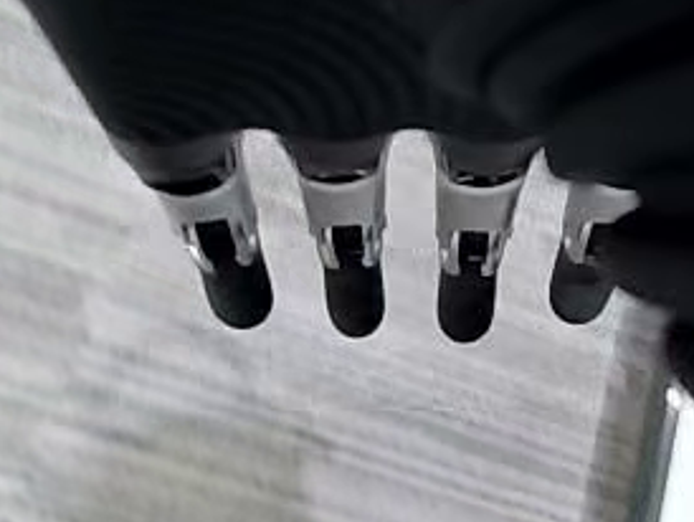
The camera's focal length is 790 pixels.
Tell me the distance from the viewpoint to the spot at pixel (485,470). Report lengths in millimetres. approx. 597 millimetres
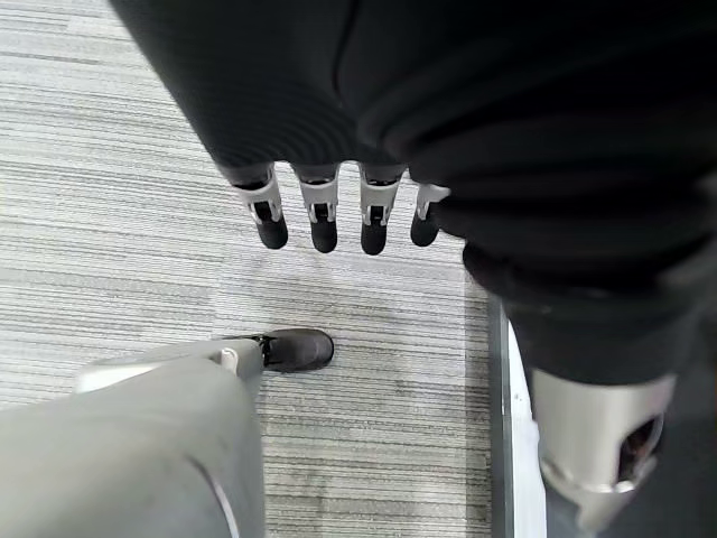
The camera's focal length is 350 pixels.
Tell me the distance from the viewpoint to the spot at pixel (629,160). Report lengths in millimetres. approx. 42 millimetres
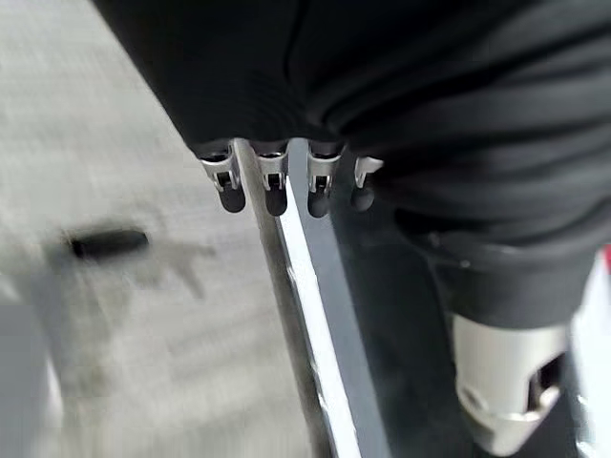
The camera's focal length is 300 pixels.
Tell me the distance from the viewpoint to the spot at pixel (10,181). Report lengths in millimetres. approx. 474 millimetres
